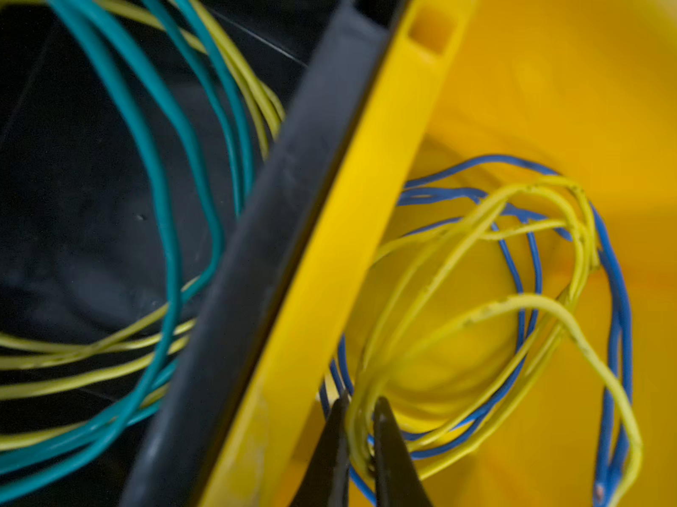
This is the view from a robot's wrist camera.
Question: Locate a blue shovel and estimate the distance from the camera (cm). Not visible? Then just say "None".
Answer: None

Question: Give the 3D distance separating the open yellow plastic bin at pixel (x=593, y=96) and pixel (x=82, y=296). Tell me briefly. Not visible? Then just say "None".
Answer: ~17.5 centimeters

